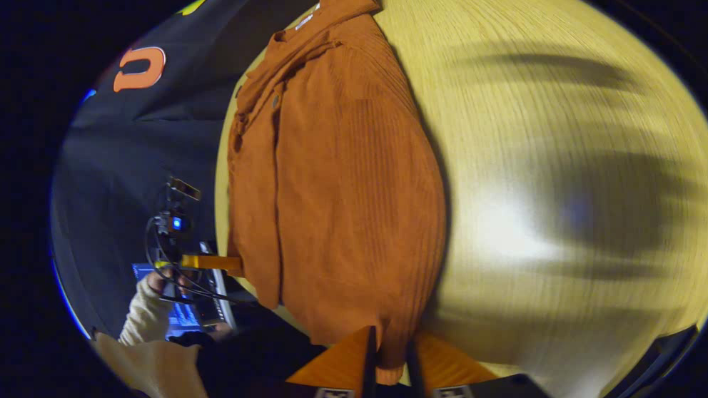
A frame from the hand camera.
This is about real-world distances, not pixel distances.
Between point <467, 91> and point <515, 356>, the distance is 17.2 centimetres.
The real-world distance between point <418, 236> and point <451, 307> is approximately 5.1 centimetres.
The straight-line distance between point <414, 123> and point <321, 326> is 19.8 centimetres.
The distance between the lens and point <321, 326> is 17.7 centimetres.
The z-distance from the camera to point <467, 91> is 10.7 centimetres.
In camera coordinates, point <418, 236> has a depth of 11.5 centimetres.
